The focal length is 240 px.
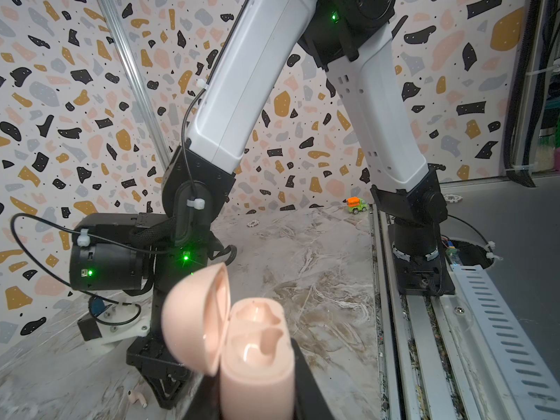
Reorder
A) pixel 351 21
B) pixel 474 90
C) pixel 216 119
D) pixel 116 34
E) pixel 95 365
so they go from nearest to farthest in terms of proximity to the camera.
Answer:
pixel 216 119 < pixel 351 21 < pixel 95 365 < pixel 474 90 < pixel 116 34

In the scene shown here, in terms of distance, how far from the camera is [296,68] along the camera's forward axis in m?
0.692

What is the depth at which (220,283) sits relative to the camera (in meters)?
0.083

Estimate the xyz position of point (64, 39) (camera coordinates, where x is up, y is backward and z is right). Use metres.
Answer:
(0.439, -0.611, -0.593)

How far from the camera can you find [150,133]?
85.2 centimetres

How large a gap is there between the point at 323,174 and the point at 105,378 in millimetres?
699

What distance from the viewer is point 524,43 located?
55.1cm

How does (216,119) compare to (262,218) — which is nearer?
(216,119)

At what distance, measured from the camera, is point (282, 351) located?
68 millimetres

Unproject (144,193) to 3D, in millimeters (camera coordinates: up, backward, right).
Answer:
(54, -809, -494)

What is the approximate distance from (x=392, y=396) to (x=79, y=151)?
85.2cm

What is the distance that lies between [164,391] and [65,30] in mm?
882

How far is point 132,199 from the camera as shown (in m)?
0.763

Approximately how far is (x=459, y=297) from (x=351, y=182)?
1.486 feet

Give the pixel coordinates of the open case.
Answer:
(252, 349)

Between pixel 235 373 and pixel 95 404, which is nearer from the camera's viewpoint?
pixel 235 373

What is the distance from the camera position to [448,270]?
1.331ft

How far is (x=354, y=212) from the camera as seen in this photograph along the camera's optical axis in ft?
2.140
